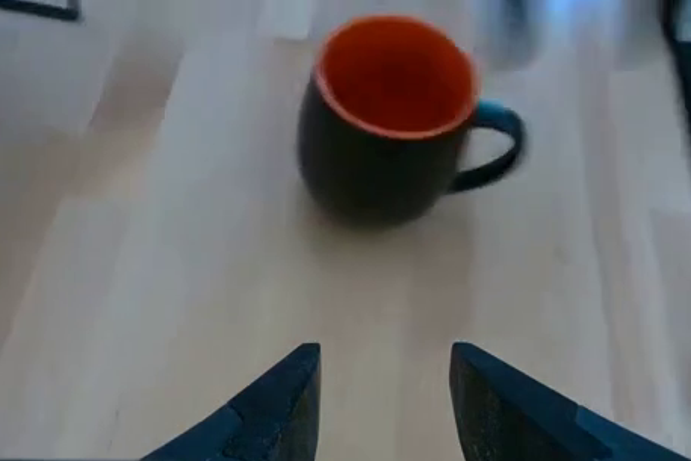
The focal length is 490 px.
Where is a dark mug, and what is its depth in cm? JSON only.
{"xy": [392, 111], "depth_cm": 30.7}
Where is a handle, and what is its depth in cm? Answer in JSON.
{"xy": [496, 118], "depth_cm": 28.2}
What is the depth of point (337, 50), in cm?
26.9
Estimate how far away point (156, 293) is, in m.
0.304
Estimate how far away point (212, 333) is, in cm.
29.8
